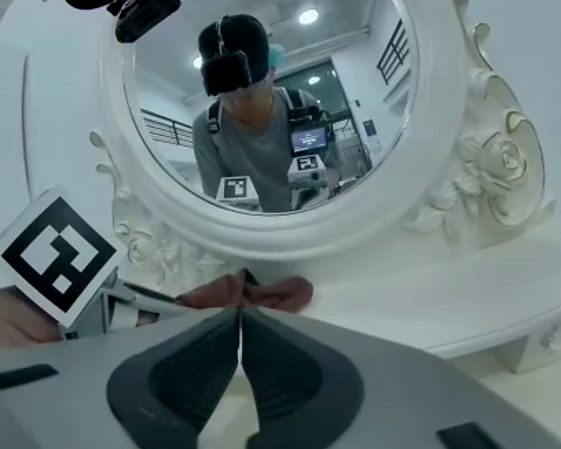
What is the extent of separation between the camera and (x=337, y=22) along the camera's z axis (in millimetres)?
3681

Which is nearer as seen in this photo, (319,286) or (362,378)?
(362,378)

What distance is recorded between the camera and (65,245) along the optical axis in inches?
3.33

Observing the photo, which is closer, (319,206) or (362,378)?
(362,378)

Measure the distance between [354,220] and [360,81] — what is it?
231.48 inches

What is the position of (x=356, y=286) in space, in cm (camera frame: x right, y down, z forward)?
(9.0, 7.2, 24.1)

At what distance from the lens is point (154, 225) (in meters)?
0.28

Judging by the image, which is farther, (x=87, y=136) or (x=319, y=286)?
(x=87, y=136)

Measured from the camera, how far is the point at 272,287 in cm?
23.5

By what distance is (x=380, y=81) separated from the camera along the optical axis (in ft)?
14.71

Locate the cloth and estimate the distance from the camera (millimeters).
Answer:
(282, 295), 233 millimeters

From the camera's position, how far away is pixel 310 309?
0.23 m

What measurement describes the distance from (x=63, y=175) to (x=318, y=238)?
616 millimetres

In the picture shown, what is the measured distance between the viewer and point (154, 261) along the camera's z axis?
0.924ft

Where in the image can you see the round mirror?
(264, 84)

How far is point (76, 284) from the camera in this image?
0.280ft

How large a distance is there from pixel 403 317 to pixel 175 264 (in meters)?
0.29

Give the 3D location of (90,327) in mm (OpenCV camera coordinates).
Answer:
(-127, 75, 100)

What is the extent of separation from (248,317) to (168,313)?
0.351 ft
